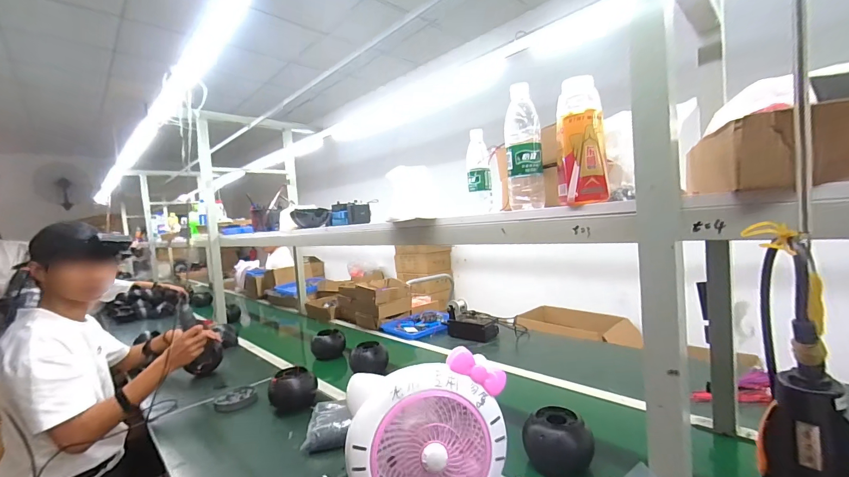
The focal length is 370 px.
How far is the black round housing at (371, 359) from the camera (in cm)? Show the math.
Edge pixels: (347, 358), (389, 358)
Actual size ≈ 13.9 cm
Size in pixels = 389 − 347 = 42 px
Distance = focal length × actual size ÷ size in pixels = 370 × 13.9 ÷ 42 = 122.5 cm
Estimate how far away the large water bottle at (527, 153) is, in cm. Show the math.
Edge pixels: (518, 82), (528, 209)
Actual size ≈ 23.4 cm
Size in pixels = √((528 − 518)² + (209 − 82)²) = 127 px
Distance = focal length × actual size ÷ size in pixels = 370 × 23.4 ÷ 127 = 68.2 cm
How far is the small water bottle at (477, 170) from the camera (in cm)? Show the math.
Edge pixels: (475, 128), (482, 212)
Actual size ≈ 23.1 cm
Size in pixels = √((482 − 475)² + (212 − 128)²) = 84 px
Distance = focal length × actual size ÷ size in pixels = 370 × 23.1 ÷ 84 = 101.8 cm
